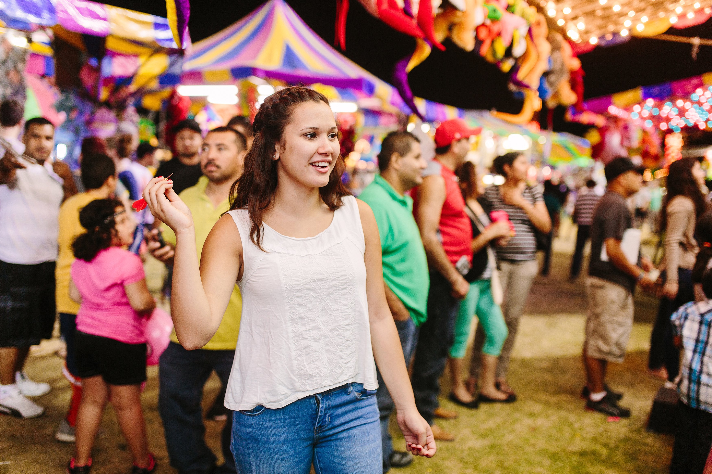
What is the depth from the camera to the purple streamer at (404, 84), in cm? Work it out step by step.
Opposite edges: (409, 54), (424, 121)
Actual size across the view ≈ 38.2 cm
Apparent size = √((424 - 409)² + (121 - 54)²) = 69 px
Focal length ≈ 460 px
Distance from the camera = focal length × actual size / apparent size = 460 × 38.2 / 69 = 254.7 cm
